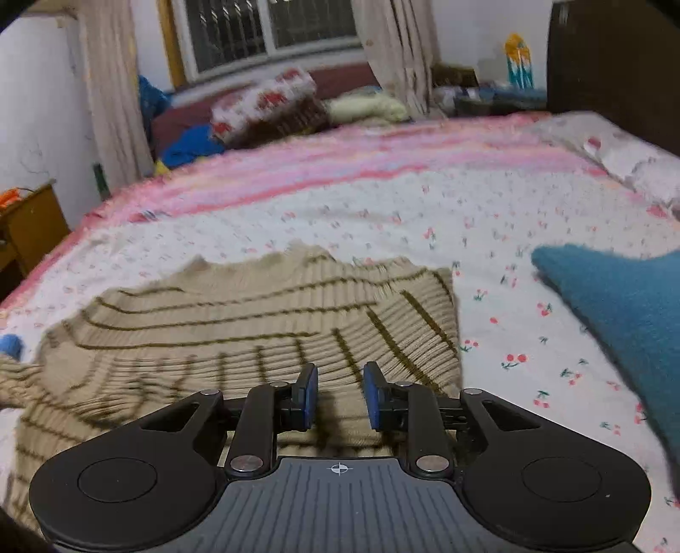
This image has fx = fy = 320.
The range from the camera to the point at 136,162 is 173.1cm.
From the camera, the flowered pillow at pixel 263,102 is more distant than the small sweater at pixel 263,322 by 108.5cm.
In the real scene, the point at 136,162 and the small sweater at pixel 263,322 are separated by 222.1cm, point to point.
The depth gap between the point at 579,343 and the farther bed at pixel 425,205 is 21.8cm.
